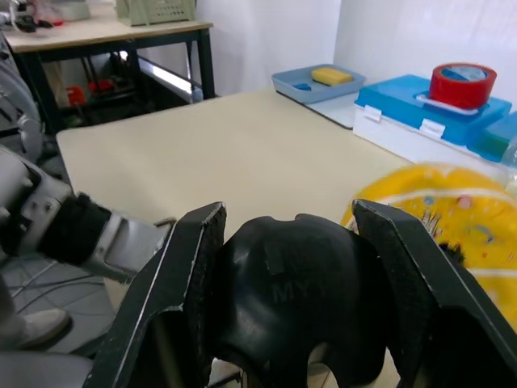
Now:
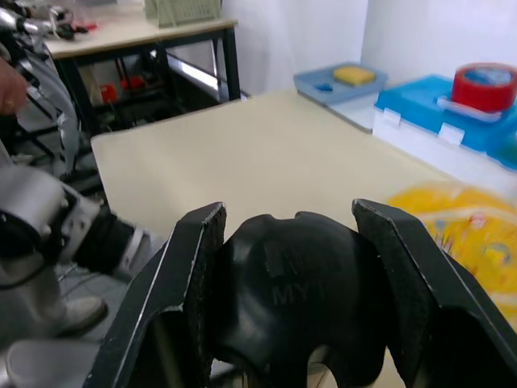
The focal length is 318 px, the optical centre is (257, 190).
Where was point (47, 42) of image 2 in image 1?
[7, 36]
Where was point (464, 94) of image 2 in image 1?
[442, 90]
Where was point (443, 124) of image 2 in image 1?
[424, 120]
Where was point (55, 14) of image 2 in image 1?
[15, 4]
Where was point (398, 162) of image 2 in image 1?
[380, 158]
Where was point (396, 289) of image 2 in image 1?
on the gripper
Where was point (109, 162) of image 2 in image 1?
[76, 158]
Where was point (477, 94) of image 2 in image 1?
[455, 90]
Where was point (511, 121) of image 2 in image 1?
[488, 115]
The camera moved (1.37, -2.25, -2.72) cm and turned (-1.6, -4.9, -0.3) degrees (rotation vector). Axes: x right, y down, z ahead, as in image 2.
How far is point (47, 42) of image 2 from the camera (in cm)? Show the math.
Same point in image 1: (7, 36)
Lens distortion: small
Without the rotation = (7, 36) rotated by (1.6, 4.9, 0.3) degrees = (46, 33)
Shift in y = 33 − 42 = -9 px, too small to triangulate
Depth by eye ≈ 133.4 cm
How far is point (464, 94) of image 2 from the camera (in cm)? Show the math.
Same point in image 1: (442, 90)
Lens distortion: small
Without the rotation = (442, 90) rotated by (1.6, 4.9, 0.3) degrees = (483, 75)
Shift in x = 483 − 464 = 19 px
Pixels from centre = 483 − 257 = 226 px
Depth = (focal length × move right − pixels from centre × move ahead) / shift = (318 × 1.37 − 226 × (-2.72)) / 19 = (435.66 − (-614.72)) / 19 = 1050.38 / 19 = 55.3 cm
